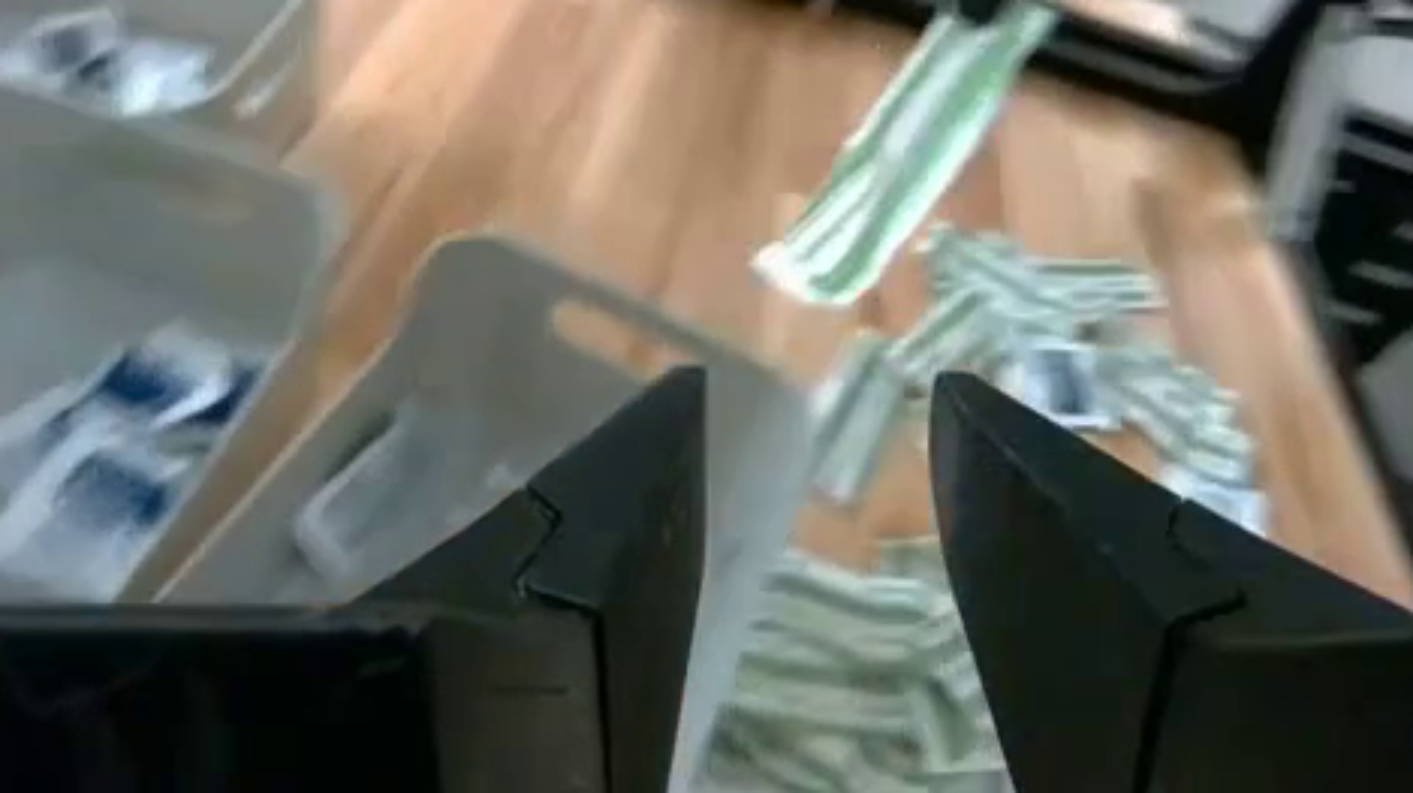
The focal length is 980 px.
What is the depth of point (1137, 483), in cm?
7.7
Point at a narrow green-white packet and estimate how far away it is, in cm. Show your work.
Pixel: (905, 152)
Endpoints: (870, 115), (954, 178)
Apparent size = √((954 - 870)² + (178 - 115)²) = 105 px
Physical size ≈ 1.9 cm
Distance from the camera = focal length · physical size / apparent size = 980 · 1.9 / 105 = 17.7 cm
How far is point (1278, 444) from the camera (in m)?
0.475
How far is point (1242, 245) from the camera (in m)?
0.595
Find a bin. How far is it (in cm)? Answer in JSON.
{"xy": [504, 390], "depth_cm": 36.4}
